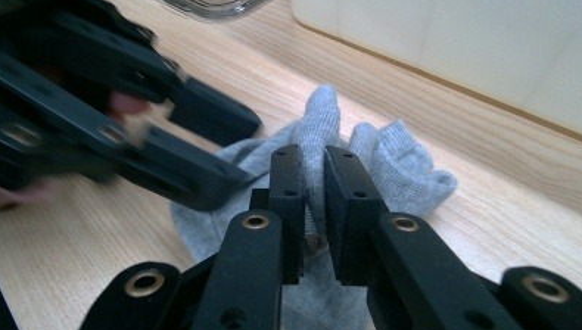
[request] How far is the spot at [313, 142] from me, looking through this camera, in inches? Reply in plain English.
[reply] The depth of the spot at [313, 142] is 3.7 in.
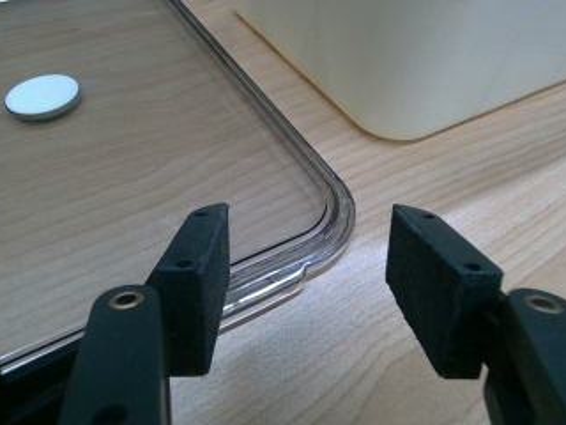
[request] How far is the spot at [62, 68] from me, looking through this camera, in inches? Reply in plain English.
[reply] The depth of the spot at [62, 68] is 8.6 in.
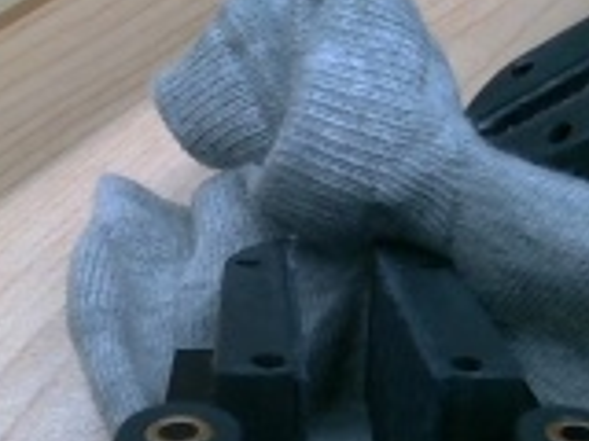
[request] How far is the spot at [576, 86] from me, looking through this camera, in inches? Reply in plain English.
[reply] The depth of the spot at [576, 86] is 4.0 in.
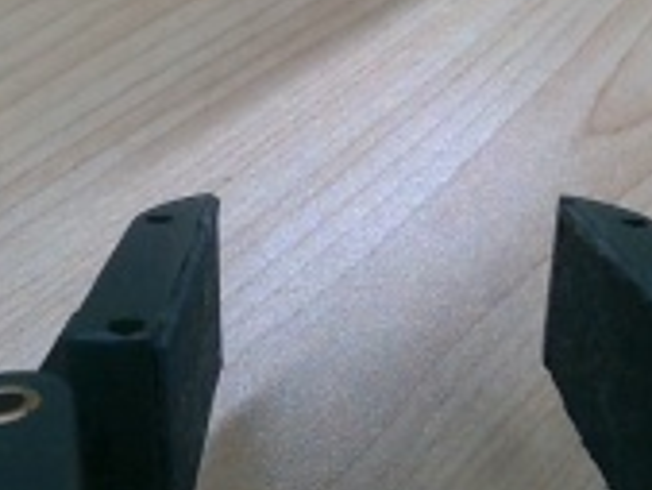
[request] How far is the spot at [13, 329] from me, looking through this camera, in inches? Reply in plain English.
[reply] The depth of the spot at [13, 329] is 4.8 in.
